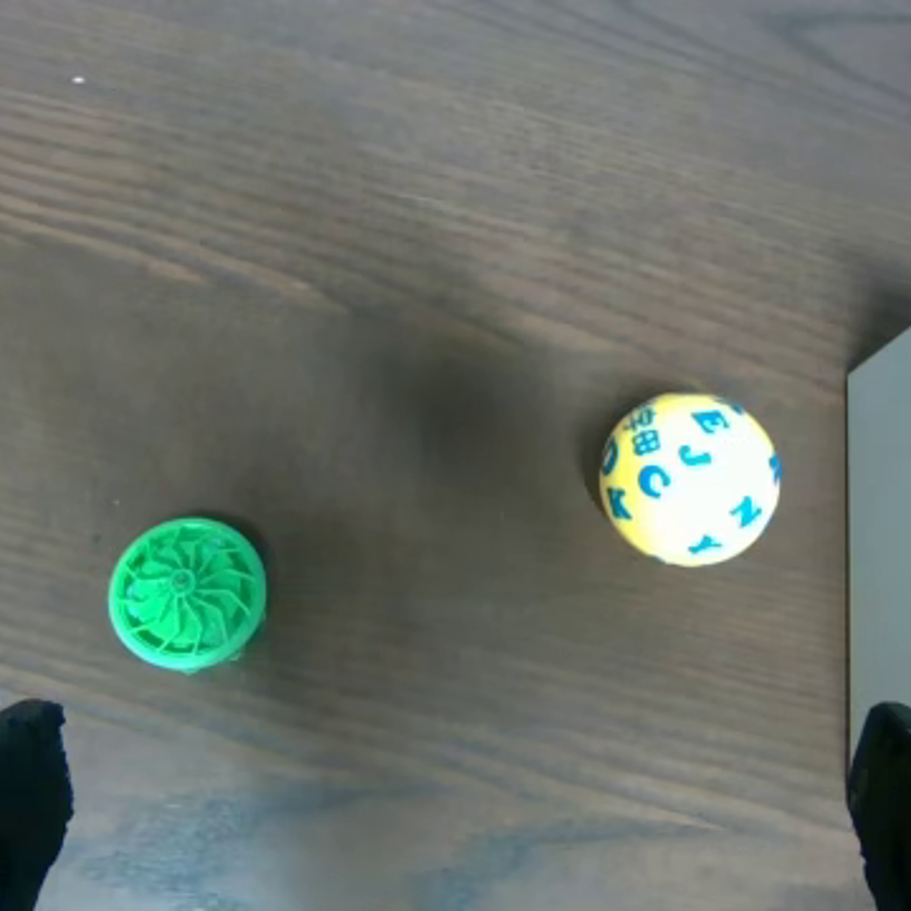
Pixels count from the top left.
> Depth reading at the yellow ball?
around 0.284 metres
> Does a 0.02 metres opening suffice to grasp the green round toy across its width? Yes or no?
no
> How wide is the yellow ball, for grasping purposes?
around 0.063 metres
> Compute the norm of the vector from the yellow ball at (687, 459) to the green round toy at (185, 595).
around 0.177 metres
